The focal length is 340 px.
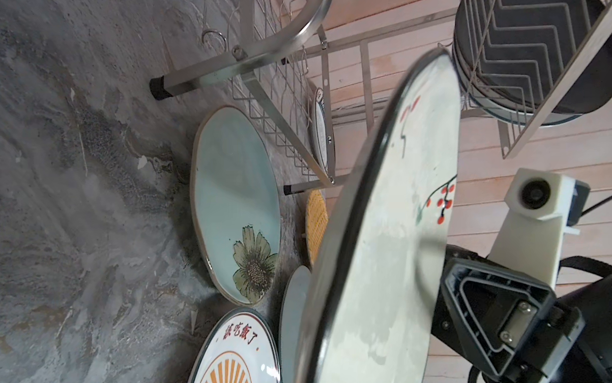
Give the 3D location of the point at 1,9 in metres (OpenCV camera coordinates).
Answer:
(-0.153, -0.085, 0.176)

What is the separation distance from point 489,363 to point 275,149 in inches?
15.49

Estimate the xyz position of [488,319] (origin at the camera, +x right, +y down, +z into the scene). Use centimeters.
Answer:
(12.1, 8.0, 22.3)

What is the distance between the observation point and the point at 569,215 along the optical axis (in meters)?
0.237

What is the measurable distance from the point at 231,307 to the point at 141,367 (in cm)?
12.9

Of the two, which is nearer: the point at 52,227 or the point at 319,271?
the point at 319,271

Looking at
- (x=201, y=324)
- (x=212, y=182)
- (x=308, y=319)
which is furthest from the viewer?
(x=212, y=182)

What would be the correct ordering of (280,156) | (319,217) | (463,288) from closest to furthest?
1. (463,288)
2. (280,156)
3. (319,217)

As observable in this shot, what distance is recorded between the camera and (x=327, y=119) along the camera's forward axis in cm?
85.0

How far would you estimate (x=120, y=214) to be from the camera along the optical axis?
22.7 centimetres

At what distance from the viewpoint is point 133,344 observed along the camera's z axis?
22.1 cm

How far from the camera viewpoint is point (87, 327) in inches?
7.52

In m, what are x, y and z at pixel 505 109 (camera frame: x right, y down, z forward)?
(0.237, -0.090, 0.422)

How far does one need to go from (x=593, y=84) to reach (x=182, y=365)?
20.15 inches

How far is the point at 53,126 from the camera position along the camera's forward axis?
0.192 meters

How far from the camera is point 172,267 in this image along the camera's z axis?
0.882ft

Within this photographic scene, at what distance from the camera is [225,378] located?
309 millimetres

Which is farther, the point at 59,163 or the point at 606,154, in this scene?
the point at 606,154

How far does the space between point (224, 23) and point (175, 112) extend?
0.550 ft

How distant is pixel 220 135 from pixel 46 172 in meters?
0.172

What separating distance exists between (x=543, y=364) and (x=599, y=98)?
1.054 feet

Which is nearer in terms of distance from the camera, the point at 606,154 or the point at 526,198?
the point at 526,198

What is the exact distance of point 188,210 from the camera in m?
0.299
